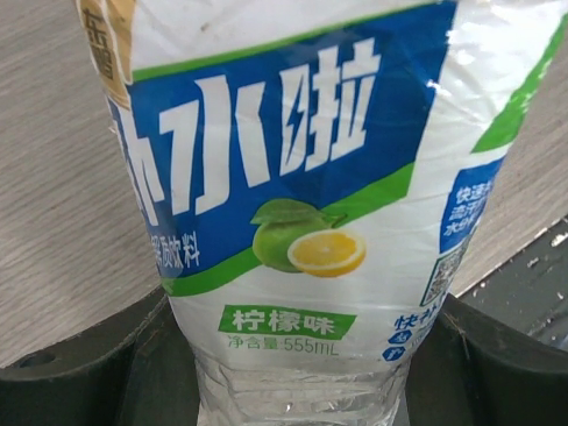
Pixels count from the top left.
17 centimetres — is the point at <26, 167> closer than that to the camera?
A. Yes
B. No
B
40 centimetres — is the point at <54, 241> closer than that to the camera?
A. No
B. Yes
B
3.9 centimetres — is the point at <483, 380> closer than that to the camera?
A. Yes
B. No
B
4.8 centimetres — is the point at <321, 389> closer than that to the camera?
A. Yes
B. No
B
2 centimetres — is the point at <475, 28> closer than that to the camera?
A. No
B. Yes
A
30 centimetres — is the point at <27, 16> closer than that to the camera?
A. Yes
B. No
A
